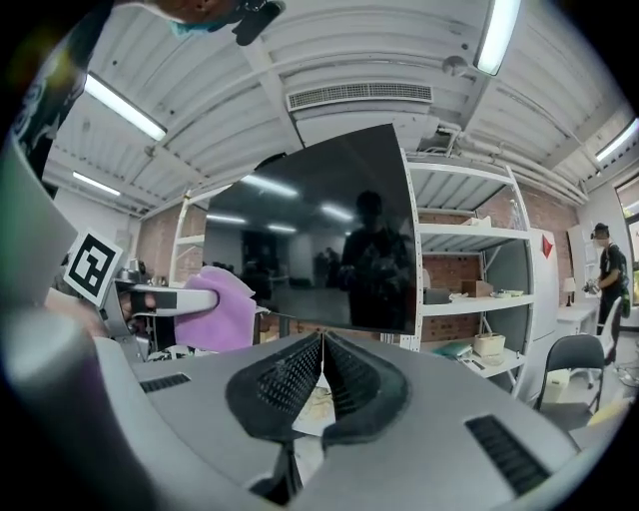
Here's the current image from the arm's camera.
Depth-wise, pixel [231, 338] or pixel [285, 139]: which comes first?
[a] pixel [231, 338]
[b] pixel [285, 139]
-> [a]
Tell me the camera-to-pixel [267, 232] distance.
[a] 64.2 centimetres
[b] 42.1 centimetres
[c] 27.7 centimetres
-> [a]
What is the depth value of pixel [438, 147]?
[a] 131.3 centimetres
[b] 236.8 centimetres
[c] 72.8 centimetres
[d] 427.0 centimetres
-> [a]
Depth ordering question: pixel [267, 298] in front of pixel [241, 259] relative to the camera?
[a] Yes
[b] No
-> [a]
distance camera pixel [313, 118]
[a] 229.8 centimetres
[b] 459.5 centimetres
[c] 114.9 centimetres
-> [c]
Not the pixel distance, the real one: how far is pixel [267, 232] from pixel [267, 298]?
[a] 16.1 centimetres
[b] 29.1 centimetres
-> [b]
